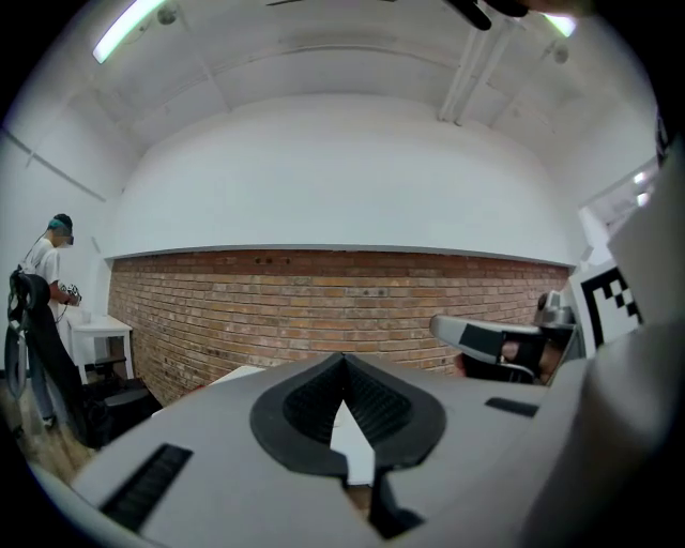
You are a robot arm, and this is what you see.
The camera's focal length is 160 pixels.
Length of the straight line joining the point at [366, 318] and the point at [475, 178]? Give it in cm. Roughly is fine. 123 cm
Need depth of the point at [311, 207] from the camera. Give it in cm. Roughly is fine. 82 cm
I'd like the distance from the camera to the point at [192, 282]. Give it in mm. 882 mm
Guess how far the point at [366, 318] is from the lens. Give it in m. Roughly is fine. 0.86 m
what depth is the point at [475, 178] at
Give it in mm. 854 mm
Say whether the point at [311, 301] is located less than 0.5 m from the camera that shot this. nope
